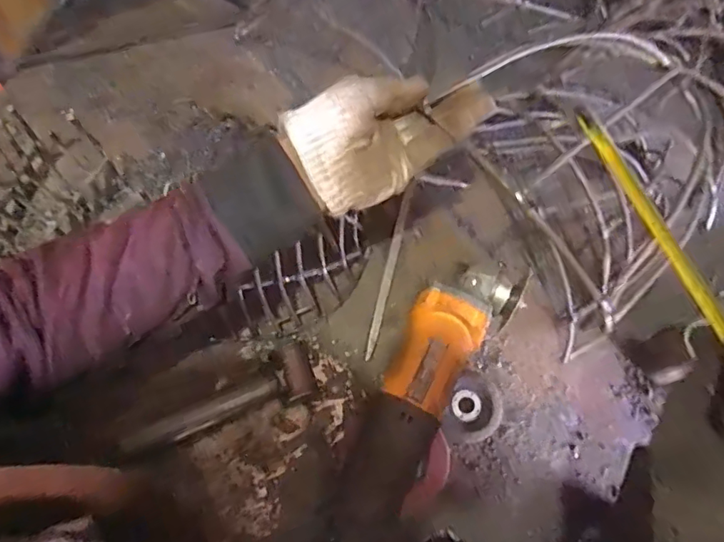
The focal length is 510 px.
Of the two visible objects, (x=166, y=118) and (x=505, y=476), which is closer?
(x=505, y=476)

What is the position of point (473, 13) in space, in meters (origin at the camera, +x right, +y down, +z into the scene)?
(0.137, -0.319, 0.634)

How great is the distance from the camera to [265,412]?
1.587 ft

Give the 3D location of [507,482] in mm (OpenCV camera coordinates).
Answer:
(132, 193, 468)

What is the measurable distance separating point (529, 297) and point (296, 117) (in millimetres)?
312

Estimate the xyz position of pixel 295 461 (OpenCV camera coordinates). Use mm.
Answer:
(-61, 176, 472)

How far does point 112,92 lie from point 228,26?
0.532ft

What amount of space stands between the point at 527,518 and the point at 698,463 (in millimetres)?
256

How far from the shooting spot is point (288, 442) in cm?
47.8

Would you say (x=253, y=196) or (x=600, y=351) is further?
(x=600, y=351)

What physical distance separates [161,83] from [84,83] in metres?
0.084

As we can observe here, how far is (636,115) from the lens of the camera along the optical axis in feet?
1.768

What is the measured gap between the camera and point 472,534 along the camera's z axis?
45.3cm

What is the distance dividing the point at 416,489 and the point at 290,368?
0.156 metres

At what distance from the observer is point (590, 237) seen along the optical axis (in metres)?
0.551

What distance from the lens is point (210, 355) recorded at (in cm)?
50.4

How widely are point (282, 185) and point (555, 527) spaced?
1.252 feet

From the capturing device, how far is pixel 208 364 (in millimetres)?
502

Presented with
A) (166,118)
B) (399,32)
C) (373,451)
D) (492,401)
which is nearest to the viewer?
(373,451)

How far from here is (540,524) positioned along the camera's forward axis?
1.504 ft

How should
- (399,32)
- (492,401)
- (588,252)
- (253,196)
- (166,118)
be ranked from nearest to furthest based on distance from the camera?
(253,196), (492,401), (588,252), (166,118), (399,32)

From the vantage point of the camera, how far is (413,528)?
17.80 inches

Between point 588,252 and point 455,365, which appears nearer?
point 455,365
